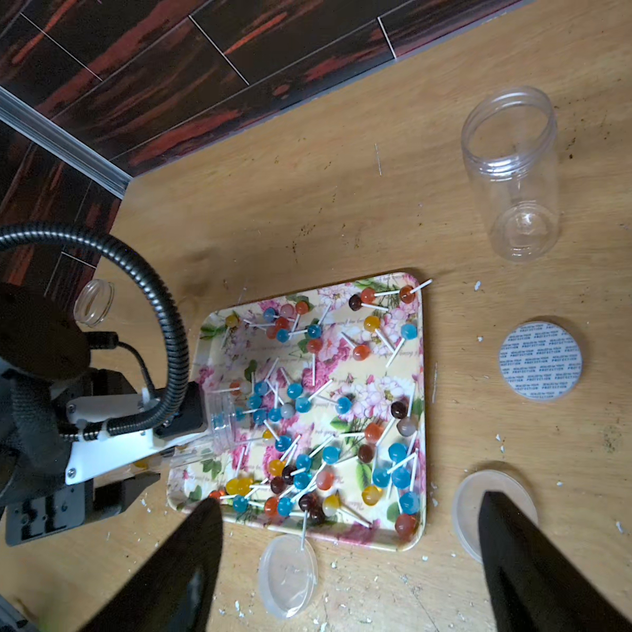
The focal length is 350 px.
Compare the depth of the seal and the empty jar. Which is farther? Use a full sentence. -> Comparing the empty jar and the seal, the more distant object is the seal.
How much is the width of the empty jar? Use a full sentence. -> The empty jar is roughly 5.6 centimetres across.
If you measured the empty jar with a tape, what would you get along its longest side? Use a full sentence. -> Lengthwise, the empty jar comes in at around 11.8 centimetres.
